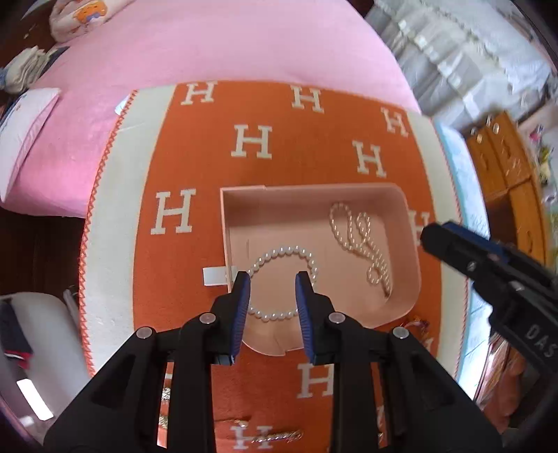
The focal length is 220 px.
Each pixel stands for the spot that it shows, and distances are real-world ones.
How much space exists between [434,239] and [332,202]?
0.124 meters

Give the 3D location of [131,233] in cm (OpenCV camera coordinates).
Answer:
(-15.0, 1.5, 19.0)

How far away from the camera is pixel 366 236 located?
0.216 m

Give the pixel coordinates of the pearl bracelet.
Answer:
[279, 252]

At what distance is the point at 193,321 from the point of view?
0.072 m

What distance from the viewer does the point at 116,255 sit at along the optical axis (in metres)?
0.181

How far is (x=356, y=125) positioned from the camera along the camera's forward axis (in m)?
0.264

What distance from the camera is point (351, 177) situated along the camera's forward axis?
0.786ft

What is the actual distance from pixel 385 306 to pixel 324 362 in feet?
0.560

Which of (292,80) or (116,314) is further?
(292,80)

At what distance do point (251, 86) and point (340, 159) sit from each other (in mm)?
161

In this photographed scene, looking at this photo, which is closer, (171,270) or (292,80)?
(171,270)

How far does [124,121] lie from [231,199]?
216 mm

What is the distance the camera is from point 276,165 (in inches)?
9.08

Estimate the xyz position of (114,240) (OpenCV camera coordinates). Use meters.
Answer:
(-0.172, 0.023, 0.185)

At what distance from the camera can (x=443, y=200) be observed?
257 mm

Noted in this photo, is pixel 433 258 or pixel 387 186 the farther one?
pixel 433 258

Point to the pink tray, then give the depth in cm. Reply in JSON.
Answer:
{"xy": [412, 244], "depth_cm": 18.0}

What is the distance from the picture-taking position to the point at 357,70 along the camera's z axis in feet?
1.633
